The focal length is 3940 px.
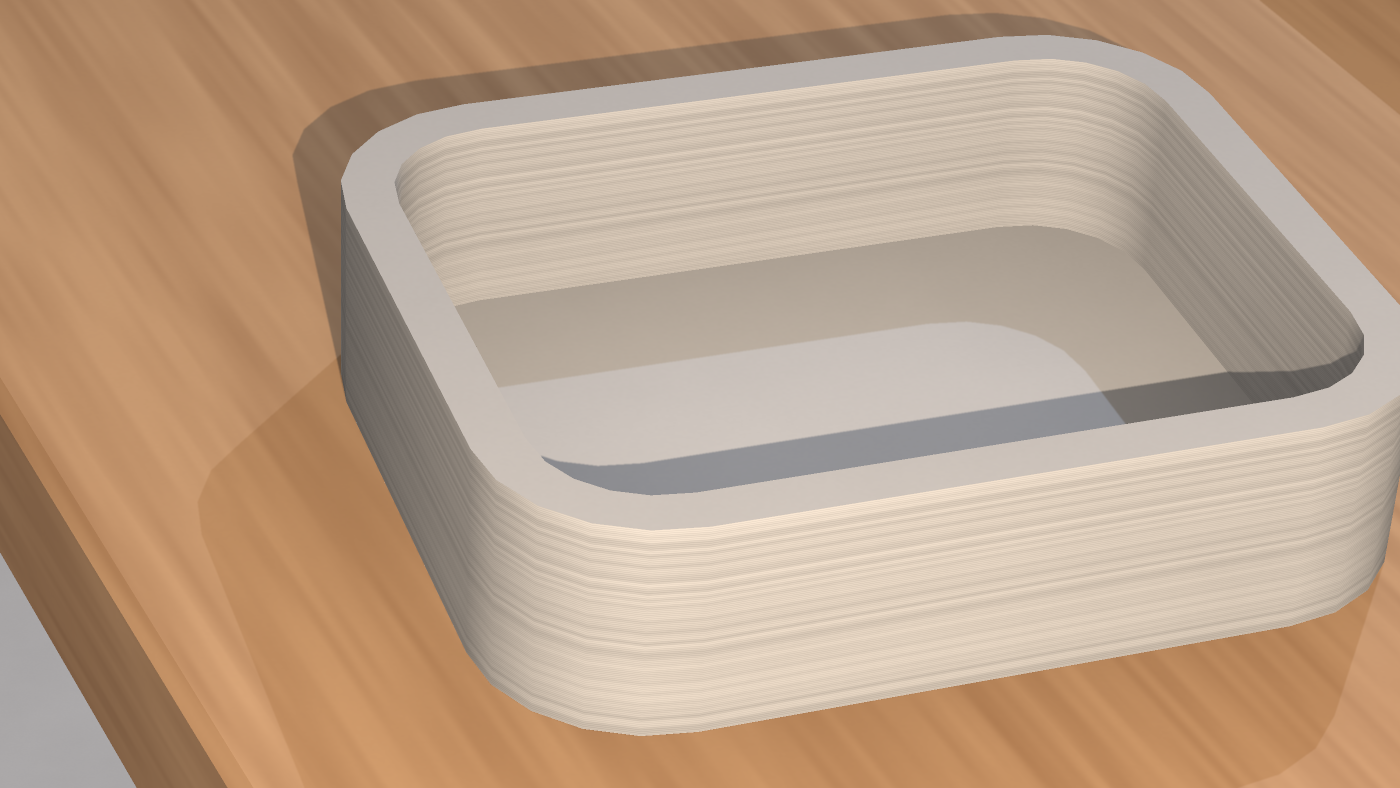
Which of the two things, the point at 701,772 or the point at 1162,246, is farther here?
the point at 1162,246

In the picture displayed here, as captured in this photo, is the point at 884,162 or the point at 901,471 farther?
the point at 884,162

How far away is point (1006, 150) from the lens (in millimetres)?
574

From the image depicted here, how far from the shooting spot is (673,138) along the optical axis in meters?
0.553

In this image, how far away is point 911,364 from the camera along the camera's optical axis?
0.549 meters

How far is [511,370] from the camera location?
543 mm

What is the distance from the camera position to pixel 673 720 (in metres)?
0.482

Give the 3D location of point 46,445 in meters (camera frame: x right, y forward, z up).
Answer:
(-0.087, 0.527, -0.007)

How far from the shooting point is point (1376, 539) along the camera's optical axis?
0.510 m

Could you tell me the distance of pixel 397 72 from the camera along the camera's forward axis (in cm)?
61.7

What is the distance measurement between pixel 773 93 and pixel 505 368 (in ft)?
0.180

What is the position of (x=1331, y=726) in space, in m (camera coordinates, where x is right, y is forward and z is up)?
(0.079, 0.490, -0.041)

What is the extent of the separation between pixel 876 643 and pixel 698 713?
2.4cm

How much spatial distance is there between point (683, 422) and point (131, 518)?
0.076 metres

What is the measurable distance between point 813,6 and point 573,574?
19.4cm

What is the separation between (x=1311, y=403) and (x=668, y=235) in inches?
4.26

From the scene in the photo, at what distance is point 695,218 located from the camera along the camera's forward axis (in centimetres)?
56.2

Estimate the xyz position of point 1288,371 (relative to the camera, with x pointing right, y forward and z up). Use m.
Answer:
(0.080, 0.533, 0.003)

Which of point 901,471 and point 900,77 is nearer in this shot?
point 901,471

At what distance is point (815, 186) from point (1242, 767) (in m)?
0.123

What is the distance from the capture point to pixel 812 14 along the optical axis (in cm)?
64.0
